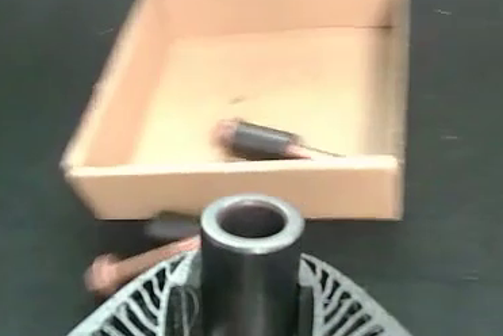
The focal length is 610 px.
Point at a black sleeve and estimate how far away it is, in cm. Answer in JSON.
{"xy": [250, 298], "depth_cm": 11.5}
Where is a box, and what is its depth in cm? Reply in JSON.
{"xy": [376, 12], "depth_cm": 37.7}
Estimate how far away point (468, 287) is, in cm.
27.1
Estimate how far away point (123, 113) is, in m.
0.35
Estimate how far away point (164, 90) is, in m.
0.39
